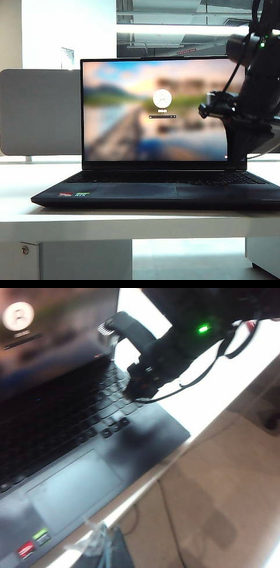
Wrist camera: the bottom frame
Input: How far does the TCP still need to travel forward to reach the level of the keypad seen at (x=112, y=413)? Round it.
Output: 37 cm or so.
